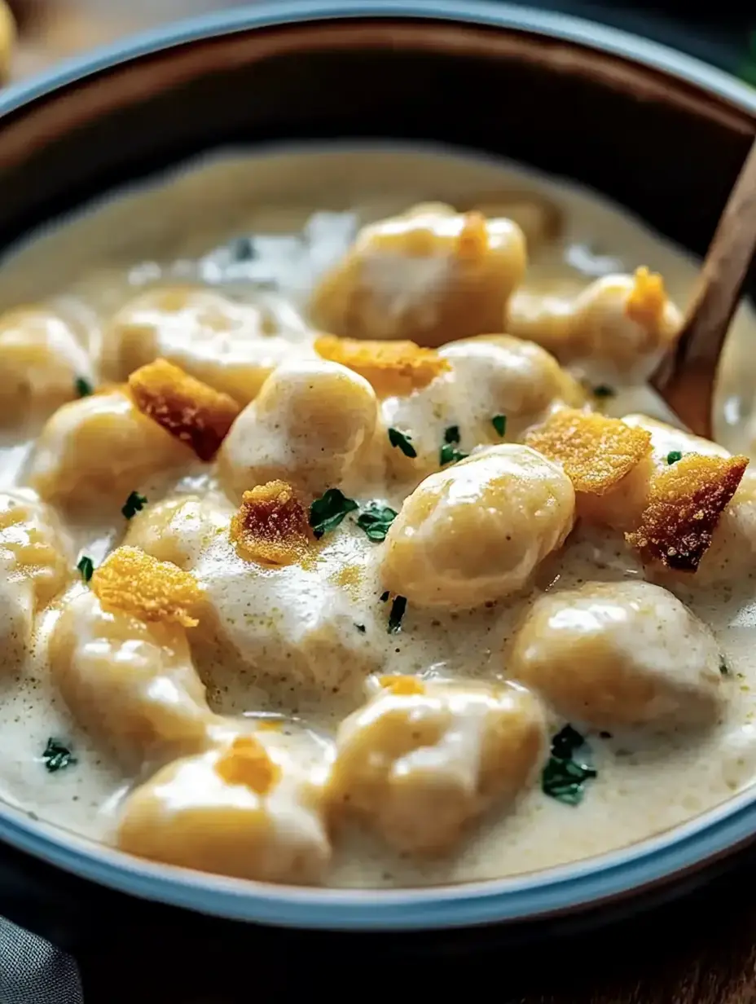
> What gripper opening do I need for the chopped parsley seen at x=567, y=767?
0.7 centimeters
> How big is the golden crispy bit seen at x=384, y=363 along its longest side?
Options: 3.8 centimeters | 2.1 centimeters
2.1 centimeters
> 4.4 centimeters of clearance, enough for the pale dumpling seen at x=618, y=657?
Options: No | Yes
Yes
> Please tell me how long the chopped parsley seen at x=567, y=767 is.
1.1 centimeters
